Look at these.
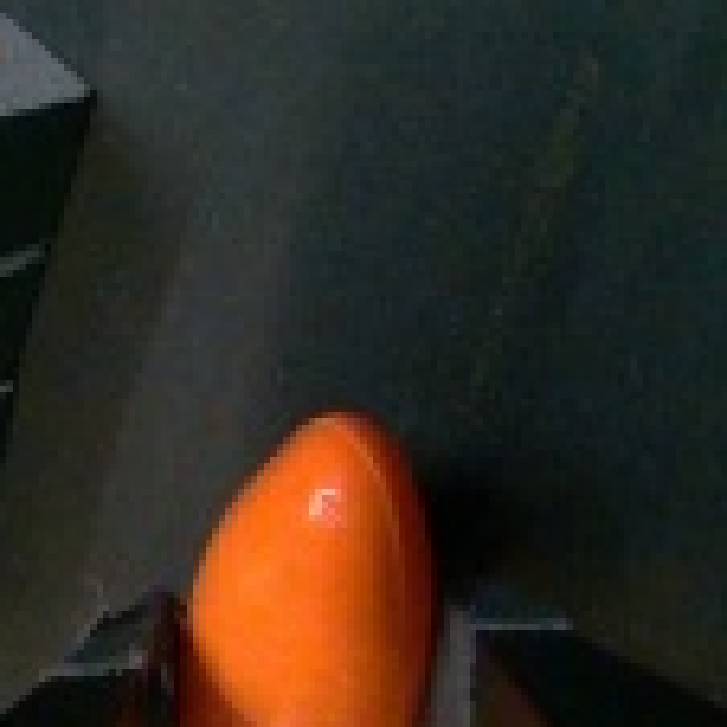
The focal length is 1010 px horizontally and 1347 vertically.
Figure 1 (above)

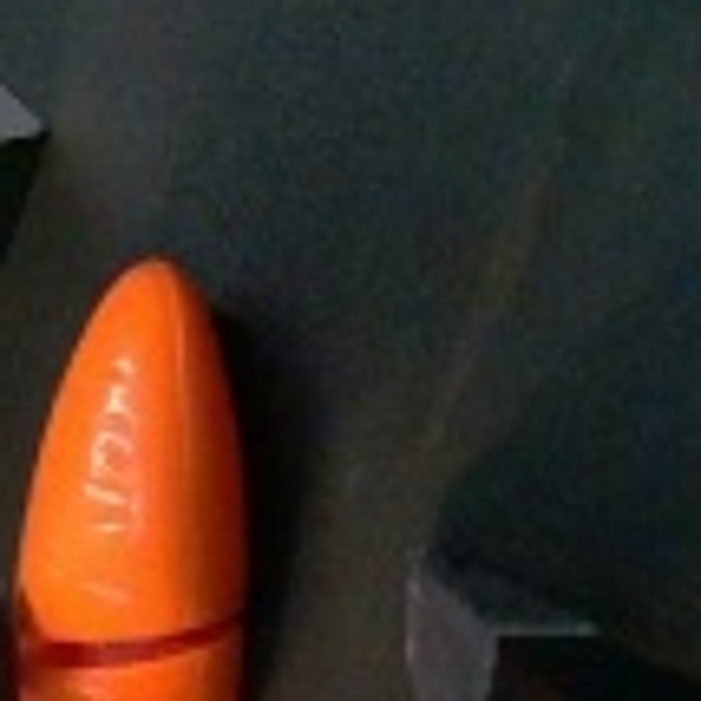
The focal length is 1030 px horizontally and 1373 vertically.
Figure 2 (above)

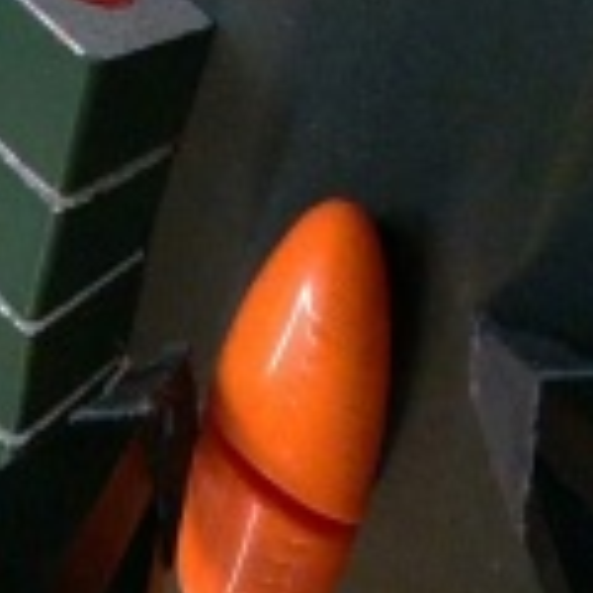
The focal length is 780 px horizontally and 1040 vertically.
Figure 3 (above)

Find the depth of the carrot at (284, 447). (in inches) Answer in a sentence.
Measured from the camera, the carrot at (284, 447) is 5.3 inches away.
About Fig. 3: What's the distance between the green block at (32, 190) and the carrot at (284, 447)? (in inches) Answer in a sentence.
The actual distance between the green block at (32, 190) and the carrot at (284, 447) is close to 2.2 inches.
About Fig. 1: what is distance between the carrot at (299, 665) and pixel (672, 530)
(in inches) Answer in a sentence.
The actual distance between the carrot at (299, 665) and pixel (672, 530) is close to 2.1 inches.
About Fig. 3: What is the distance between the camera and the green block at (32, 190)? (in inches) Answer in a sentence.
Measured from the camera, the green block at (32, 190) is 5.3 inches away.
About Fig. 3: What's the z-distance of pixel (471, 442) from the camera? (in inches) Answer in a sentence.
The scene depth at pixel (471, 442) is 5.9 inches.
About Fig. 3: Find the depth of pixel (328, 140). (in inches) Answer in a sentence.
The z-distance from the camera to pixel (328, 140) is 5.8 inches.
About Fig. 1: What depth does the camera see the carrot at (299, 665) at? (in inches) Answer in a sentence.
The distance from the camera to the carrot at (299, 665) comes out to 4.8 inches.
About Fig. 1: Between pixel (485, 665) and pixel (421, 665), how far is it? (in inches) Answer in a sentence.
From pixel (421, 665) to pixel (485, 665) it is 0.7 inches.
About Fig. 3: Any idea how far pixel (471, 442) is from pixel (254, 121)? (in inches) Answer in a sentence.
The actual distance between pixel (471, 442) and pixel (254, 121) is close to 2.5 inches.
